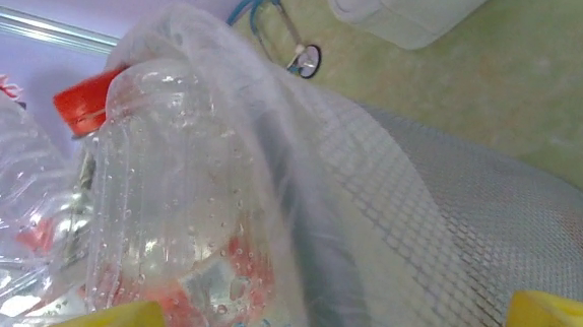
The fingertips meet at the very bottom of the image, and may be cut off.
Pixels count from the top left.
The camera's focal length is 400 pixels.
lateral move to align with the red cap located at (86, 105): Left 9.8 cm.
Wrist-cam up/down from the gripper's centerline toward the red cap located at (86, 105): Up.
